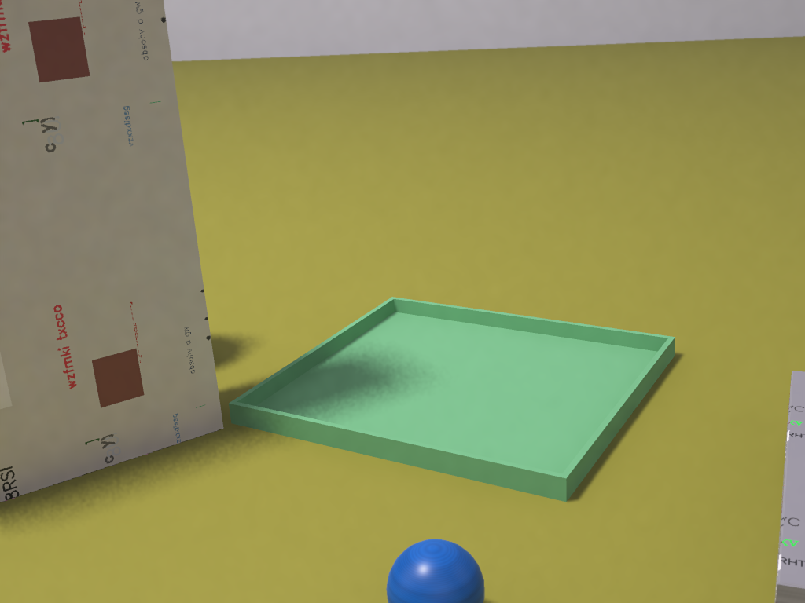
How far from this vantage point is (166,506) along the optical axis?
0.514 meters

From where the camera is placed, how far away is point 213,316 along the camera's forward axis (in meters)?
0.769

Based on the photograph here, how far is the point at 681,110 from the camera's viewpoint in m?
1.444

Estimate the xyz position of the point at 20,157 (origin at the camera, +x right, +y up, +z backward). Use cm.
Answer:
(-18.7, 7.1, -48.7)

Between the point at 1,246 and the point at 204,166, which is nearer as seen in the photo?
the point at 1,246

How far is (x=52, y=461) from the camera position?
1.761 feet

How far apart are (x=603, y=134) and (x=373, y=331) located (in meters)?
0.713

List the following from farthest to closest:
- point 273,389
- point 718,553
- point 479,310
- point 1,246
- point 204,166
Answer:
1. point 204,166
2. point 479,310
3. point 273,389
4. point 1,246
5. point 718,553

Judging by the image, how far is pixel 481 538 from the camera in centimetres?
47.0

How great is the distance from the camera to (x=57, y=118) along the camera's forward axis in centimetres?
49.2

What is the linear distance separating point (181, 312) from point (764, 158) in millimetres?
812

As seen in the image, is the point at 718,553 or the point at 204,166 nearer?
the point at 718,553

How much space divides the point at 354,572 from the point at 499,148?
90.2 centimetres

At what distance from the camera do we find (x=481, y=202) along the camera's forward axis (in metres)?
1.034

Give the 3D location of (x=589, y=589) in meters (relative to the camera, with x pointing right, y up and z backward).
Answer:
(0.081, -0.124, -0.429)

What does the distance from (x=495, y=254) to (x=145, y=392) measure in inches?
15.60

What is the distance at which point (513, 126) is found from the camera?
4.616ft

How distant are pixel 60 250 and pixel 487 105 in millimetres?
1155

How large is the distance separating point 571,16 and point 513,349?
173.6 cm

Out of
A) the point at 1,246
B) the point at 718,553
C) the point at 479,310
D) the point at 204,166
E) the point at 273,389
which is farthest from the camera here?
the point at 204,166

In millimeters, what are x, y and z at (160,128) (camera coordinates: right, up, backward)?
(-127, 91, -522)

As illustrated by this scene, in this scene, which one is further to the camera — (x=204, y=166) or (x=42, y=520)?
(x=204, y=166)

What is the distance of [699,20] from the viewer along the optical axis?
7.173ft
